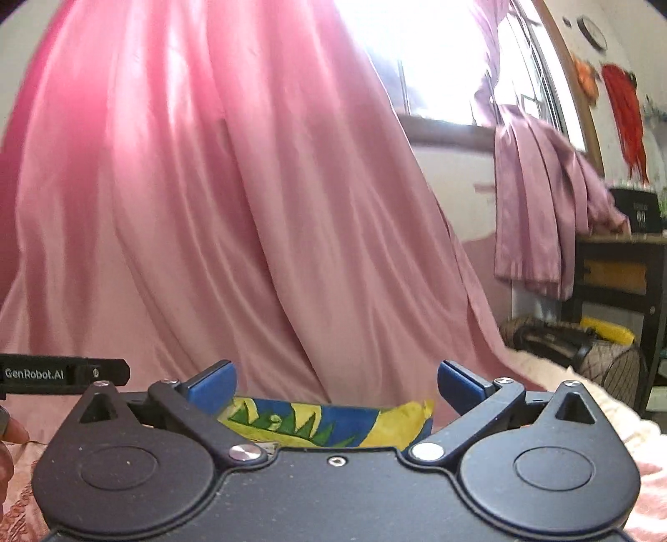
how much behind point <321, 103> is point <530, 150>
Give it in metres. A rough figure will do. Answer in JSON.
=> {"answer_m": 0.10}
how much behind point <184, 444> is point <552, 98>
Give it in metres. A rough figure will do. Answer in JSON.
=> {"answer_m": 0.73}
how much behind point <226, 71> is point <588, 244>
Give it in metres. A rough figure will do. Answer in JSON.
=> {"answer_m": 0.14}
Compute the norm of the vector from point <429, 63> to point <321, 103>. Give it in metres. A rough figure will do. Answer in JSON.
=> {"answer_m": 0.44}
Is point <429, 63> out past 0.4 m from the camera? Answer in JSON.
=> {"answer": true}
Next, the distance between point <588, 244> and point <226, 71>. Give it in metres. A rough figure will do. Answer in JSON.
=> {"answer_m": 0.94}
